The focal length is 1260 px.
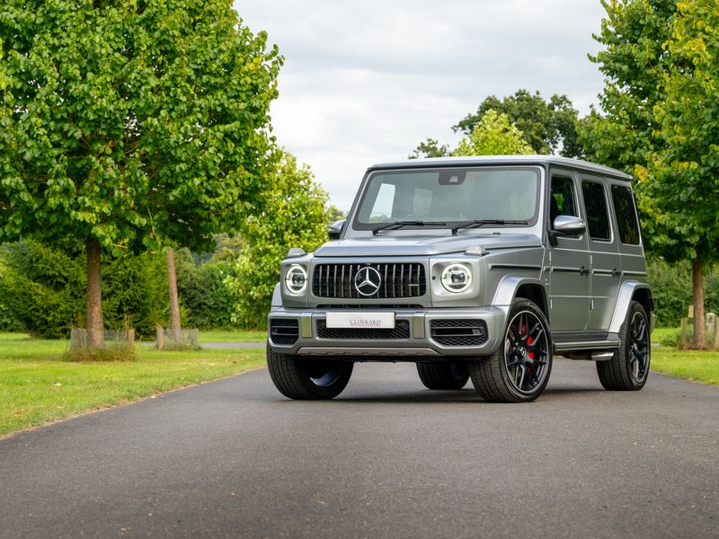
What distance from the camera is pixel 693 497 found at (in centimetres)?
634

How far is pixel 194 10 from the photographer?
23.9 meters

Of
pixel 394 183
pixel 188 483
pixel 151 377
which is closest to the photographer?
pixel 188 483

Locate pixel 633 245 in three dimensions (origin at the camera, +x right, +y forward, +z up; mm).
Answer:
(3195, 14682, 278)

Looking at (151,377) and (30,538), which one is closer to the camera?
(30,538)

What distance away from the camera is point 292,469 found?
24.1ft

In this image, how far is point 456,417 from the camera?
1041cm

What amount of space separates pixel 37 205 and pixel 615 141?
1379cm

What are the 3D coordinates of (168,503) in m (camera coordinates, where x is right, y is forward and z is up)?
(-0.94, 6.24, -1.16)

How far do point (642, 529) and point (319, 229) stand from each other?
121 ft

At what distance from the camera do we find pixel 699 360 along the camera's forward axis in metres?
23.4

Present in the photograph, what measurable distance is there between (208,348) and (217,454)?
26.6 meters

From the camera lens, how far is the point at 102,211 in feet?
72.6

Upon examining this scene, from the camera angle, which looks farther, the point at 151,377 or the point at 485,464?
the point at 151,377

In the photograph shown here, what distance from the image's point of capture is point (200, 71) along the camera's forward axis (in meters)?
23.3

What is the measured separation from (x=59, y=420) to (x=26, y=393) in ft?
10.4

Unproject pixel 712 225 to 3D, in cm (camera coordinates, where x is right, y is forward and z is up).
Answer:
(622, 2216, 77)

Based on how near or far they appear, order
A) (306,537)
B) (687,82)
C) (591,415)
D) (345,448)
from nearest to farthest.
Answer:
(306,537)
(345,448)
(591,415)
(687,82)

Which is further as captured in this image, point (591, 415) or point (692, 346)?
point (692, 346)

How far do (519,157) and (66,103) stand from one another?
39.3ft

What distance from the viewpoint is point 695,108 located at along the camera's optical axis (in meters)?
21.4

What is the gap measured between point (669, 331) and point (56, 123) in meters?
32.8

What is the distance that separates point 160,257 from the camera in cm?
4169
